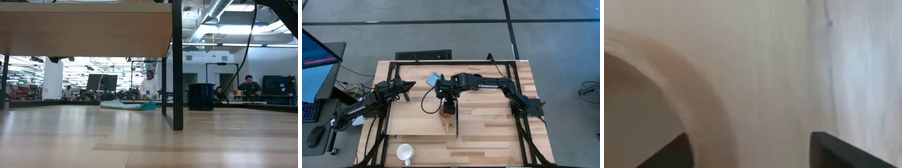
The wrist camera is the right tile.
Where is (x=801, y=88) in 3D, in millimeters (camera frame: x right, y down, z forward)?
(20, 2, 156)

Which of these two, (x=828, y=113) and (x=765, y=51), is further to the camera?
(x=828, y=113)

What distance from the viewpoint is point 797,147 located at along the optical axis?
155mm

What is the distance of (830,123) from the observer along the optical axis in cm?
30.1

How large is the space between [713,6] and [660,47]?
29 mm

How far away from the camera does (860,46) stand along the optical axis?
0.30 metres

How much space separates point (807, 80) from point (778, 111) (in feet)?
0.06

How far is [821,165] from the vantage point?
9.7cm

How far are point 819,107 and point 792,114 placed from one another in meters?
0.15

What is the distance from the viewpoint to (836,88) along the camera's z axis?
0.987 ft

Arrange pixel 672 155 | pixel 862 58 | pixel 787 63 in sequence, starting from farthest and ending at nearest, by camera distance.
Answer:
pixel 862 58, pixel 787 63, pixel 672 155

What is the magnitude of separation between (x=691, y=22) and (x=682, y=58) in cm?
1.6

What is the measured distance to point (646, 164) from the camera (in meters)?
0.08

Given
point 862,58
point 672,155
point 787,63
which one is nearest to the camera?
point 672,155

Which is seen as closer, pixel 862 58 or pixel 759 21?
pixel 759 21

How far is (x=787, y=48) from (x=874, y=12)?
6.75 inches

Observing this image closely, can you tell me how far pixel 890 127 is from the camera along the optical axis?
299 millimetres

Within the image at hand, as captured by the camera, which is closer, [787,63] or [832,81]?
[787,63]

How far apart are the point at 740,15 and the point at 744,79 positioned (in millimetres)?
28

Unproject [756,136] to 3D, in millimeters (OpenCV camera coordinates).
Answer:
(1, 22, 156)

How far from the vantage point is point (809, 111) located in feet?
0.51

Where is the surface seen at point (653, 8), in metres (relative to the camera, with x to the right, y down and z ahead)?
(-0.044, -0.034, 0.157)

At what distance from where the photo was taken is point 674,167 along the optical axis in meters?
0.08
